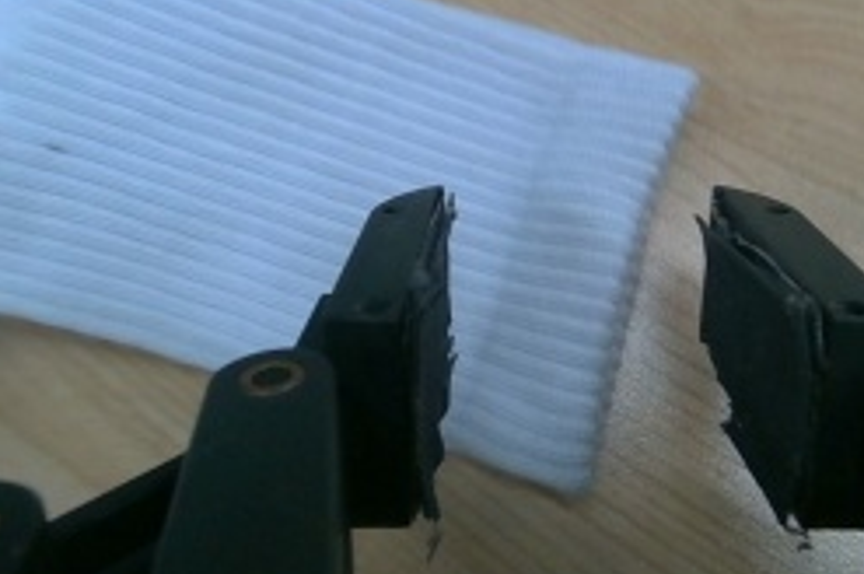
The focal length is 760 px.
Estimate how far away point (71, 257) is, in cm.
12.8
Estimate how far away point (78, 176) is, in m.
0.13
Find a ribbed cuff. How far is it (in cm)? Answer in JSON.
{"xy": [243, 92], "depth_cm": 13.9}
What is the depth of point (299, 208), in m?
0.13
